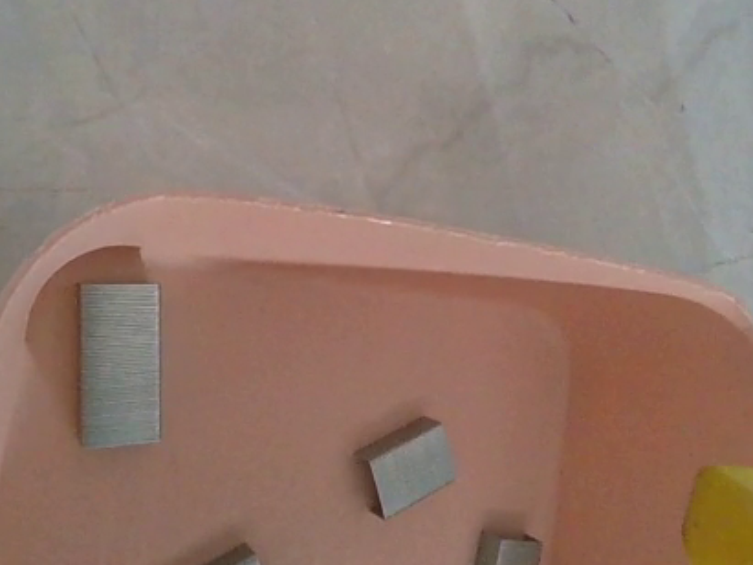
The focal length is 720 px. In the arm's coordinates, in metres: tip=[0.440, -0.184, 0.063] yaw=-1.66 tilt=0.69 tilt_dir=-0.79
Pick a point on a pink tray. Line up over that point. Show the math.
Pink tray: at (583, 382)
Spot straight below the gripper: (220, 444)
Offset right in the picture ~ 0.082 m
Offset up in the picture ~ 0.005 m
Picture right, in the arm's axes = (cos(yaw), sin(yaw)) = (cos(-1.66), sin(-1.66)) = (-0.089, -0.996)
Picture up, in the arm's axes = (-sin(yaw), cos(yaw)) = (0.996, -0.089)
Move = offset right * picture right + offset up * picture up = 0.082 * (-0.089, -0.996) + 0.005 * (0.996, -0.089) = (-0.002, -0.082) m
Target = tip + move = (0.440, -0.184) + (-0.002, -0.082) = (0.438, -0.266) m
Distance to move = sqrt((-0.002)**2 + (-0.082)**2) = 0.082 m
Lined up before the move (within 0.02 m)? 0.082 >= 0.02, so no
